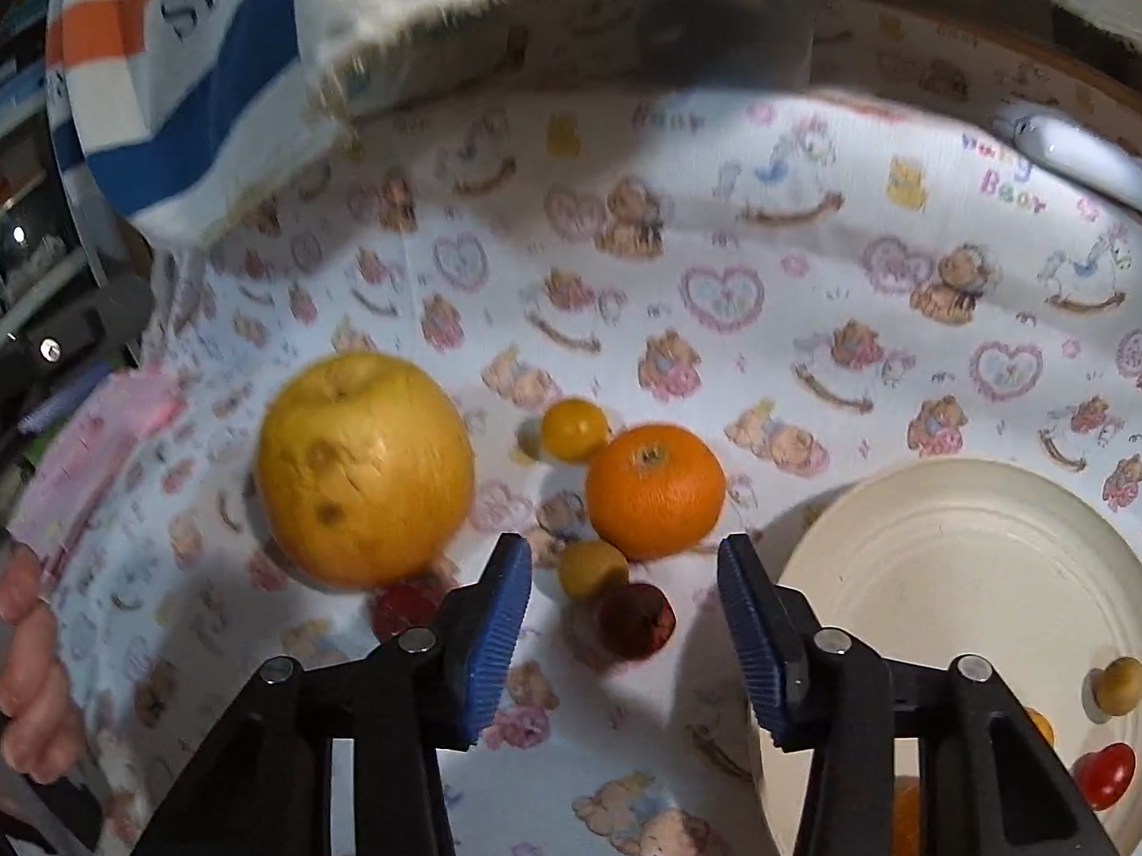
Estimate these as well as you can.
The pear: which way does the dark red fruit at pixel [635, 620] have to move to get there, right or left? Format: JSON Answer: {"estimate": "left"}
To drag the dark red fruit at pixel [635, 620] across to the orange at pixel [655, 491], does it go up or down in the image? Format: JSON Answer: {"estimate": "up"}
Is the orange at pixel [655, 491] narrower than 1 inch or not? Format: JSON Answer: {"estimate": false}
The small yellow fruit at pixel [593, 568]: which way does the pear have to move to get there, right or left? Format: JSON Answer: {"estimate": "right"}
